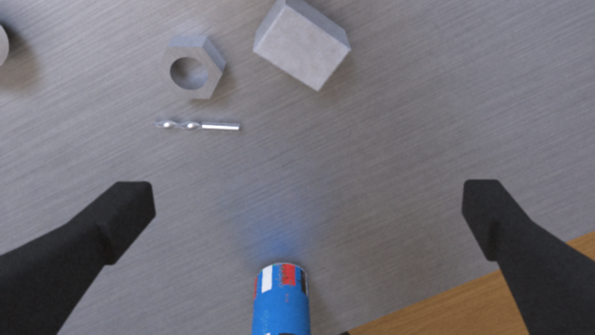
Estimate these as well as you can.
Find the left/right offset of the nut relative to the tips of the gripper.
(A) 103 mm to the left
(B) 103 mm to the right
(A)

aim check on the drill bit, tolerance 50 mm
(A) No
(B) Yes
(A)

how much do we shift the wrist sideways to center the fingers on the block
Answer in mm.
16 mm to the left

